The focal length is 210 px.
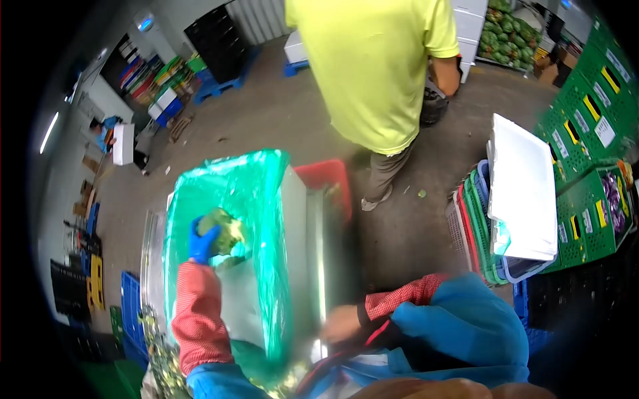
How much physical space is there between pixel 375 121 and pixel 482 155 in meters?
1.316

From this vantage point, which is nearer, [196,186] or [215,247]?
[215,247]

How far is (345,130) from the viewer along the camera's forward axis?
69.7 cm

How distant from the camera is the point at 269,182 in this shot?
0.452 m

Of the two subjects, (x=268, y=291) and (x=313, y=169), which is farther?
(x=313, y=169)

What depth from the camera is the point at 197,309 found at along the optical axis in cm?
26.4

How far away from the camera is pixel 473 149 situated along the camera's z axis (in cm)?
135.4

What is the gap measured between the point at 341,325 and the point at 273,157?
43.7 centimetres

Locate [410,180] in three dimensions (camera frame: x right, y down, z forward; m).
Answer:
(0.508, -0.130, 1.467)

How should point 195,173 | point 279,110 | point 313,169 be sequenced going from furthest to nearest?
point 279,110 → point 313,169 → point 195,173

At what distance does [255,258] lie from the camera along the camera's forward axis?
384 mm

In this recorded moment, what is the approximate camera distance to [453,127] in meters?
1.397

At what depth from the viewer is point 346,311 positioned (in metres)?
0.412

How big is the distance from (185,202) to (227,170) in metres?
0.197

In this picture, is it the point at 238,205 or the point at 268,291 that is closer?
the point at 268,291

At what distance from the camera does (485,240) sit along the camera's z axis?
2.579 feet

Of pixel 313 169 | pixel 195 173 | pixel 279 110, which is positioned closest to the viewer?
pixel 195 173

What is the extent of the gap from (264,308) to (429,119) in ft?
5.502

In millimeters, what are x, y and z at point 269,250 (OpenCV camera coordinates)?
(-149, 107, 392)

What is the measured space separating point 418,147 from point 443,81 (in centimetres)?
115.2

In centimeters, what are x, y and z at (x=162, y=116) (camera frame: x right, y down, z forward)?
(-255.7, -116.3, 189.0)

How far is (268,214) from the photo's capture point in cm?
41.9

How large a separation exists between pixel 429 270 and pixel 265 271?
1151mm
